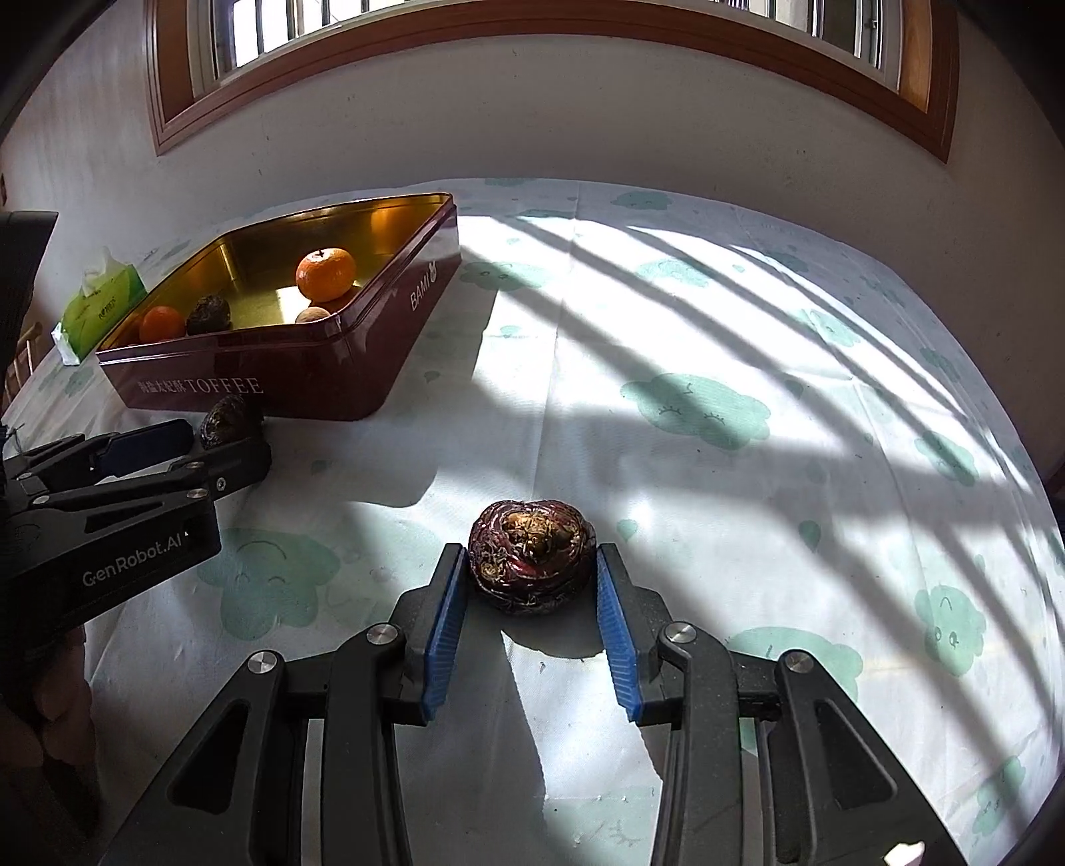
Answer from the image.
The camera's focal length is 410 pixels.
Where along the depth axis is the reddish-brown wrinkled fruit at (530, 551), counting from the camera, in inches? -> 4.1
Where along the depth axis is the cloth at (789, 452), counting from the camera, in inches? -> 6.1
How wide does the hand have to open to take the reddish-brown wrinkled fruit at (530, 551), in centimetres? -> 3.5
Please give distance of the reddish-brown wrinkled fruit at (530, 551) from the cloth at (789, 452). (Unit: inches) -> 5.1
